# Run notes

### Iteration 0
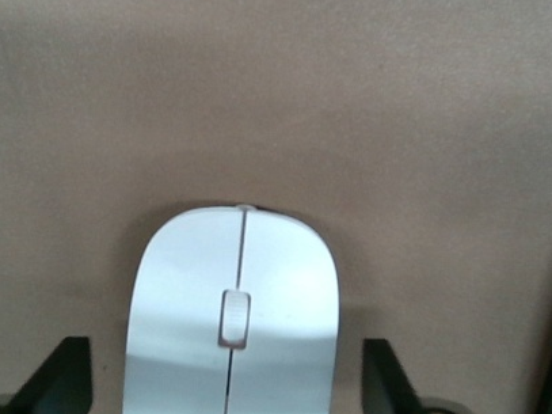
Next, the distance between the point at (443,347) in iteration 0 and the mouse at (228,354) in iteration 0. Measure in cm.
6.8 cm
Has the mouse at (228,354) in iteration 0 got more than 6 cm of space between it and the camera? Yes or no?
yes

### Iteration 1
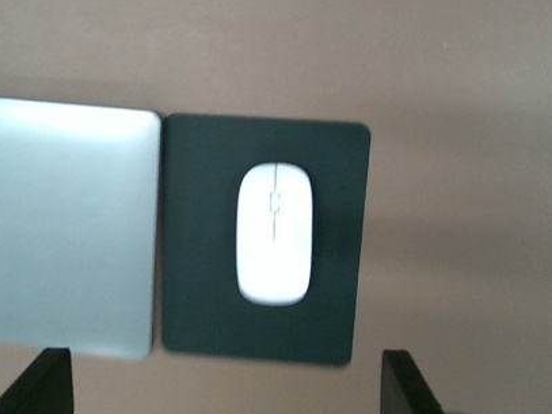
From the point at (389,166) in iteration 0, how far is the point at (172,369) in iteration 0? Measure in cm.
8.0 cm

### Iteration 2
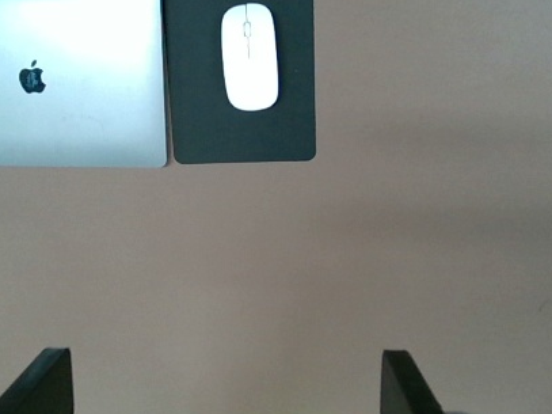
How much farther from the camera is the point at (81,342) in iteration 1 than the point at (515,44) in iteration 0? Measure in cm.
31.4 cm
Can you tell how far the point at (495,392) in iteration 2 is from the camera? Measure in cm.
68.4 cm
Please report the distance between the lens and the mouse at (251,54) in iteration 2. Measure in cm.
56.1 cm
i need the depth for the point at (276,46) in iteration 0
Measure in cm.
13.7 cm
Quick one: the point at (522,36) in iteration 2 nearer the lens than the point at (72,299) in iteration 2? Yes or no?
yes
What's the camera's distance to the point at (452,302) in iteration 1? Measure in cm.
44.0 cm
